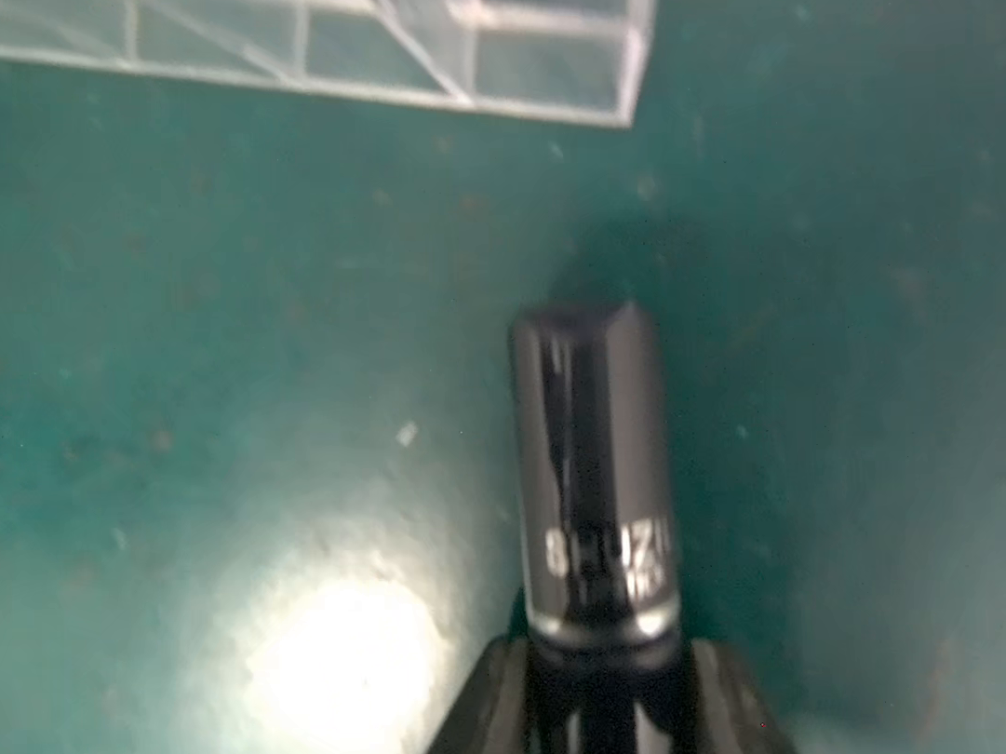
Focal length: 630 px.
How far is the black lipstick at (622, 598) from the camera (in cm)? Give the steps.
True size ≈ 2.0 cm
Endpoints: (525, 605), (679, 594)
Apparent size = √((679 − 525)² + (605 − 594)²) = 154 px
Distance = focal length × true size / apparent size = 630 × 2.0 / 154 = 8.2 cm
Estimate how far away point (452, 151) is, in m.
0.09
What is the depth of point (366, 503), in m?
0.10
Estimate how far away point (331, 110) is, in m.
0.09
